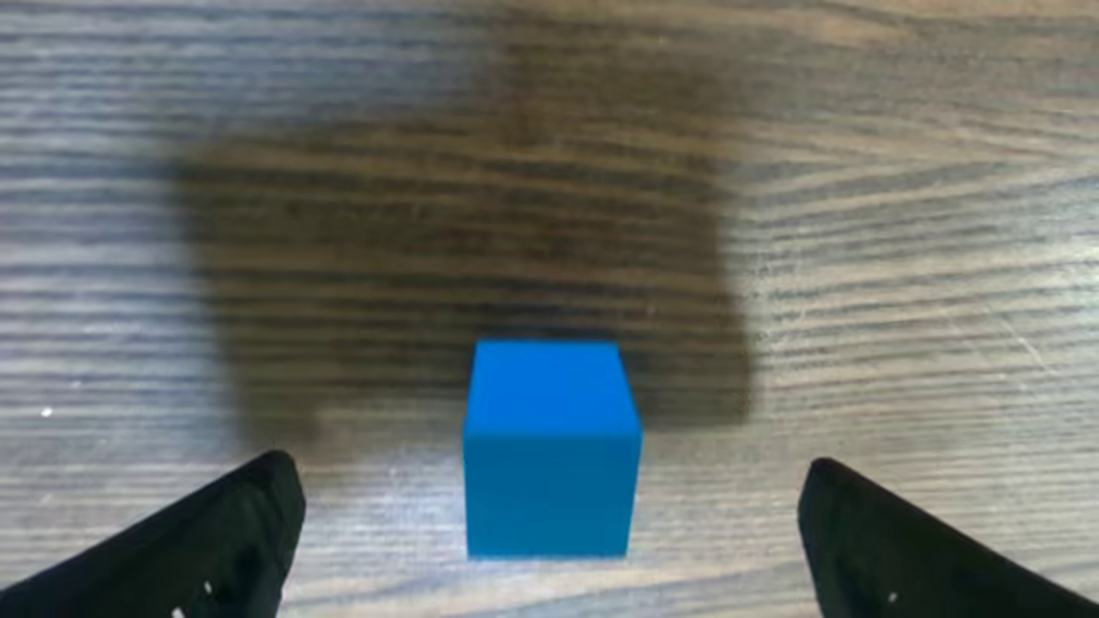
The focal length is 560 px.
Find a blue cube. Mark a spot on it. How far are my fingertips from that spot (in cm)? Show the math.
Where the fingertips would meet: pixel (548, 487), depth ≈ 9.9 cm
Blue cube: pixel (552, 421), depth ≈ 8.1 cm
Ahead = object depth - fingertip depth = 8.1 - 9.9 = -1.8 cm
Right of the fingertips ≈ 0.0 cm
Down from the fingertips ≈ -1.5 cm
Straight-line distance = √(ahead² + right² + down²) = √((-1.8)² + 0.0² + (-1.5)²) = 2.3 cm
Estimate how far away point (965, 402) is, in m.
0.114
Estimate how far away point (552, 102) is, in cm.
8.5
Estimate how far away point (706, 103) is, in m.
0.086
